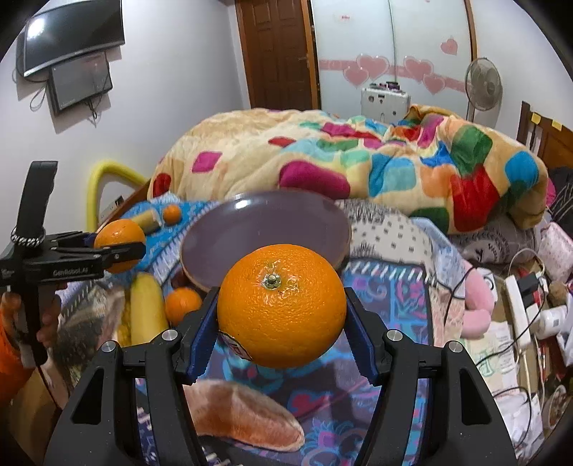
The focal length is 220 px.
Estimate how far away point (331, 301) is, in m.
0.09
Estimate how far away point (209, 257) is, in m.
0.24
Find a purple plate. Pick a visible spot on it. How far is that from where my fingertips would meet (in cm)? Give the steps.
Where the fingertips would meet: pixel (282, 299), depth ≈ 12.9 cm
Purple plate: pixel (245, 224), depth ≈ 28.7 cm
Ahead = object depth − fingertip depth = 28.7 − 12.9 = 15.8 cm
Right of the fingertips ≈ -4.6 cm
Down from the fingertips ≈ -5.4 cm
Straight-line distance = √(ahead² + right² + down²) = √(15.8² + (-4.6)² + (-5.4)²) = 17.3 cm
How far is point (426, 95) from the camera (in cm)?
129.2
